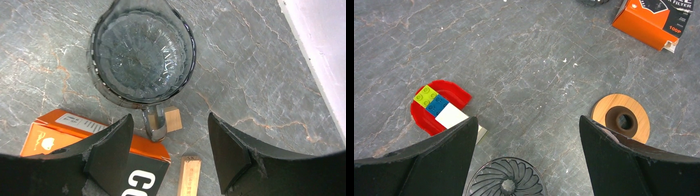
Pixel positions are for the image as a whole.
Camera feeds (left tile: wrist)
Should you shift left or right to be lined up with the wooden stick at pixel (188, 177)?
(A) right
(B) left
(A)
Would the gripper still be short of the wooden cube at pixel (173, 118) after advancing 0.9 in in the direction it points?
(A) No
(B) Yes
(B)
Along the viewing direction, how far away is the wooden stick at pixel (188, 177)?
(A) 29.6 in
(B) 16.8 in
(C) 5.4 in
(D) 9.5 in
(D)
